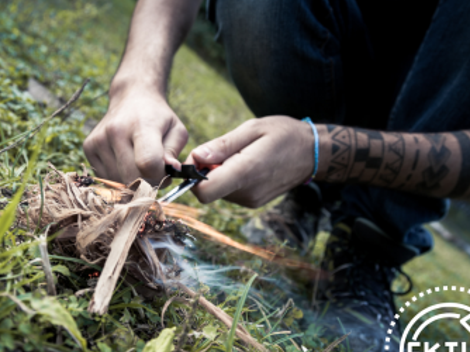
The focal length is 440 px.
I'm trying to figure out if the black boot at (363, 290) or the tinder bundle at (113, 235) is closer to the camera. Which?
The tinder bundle
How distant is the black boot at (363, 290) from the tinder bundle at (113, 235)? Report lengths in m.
0.421 meters
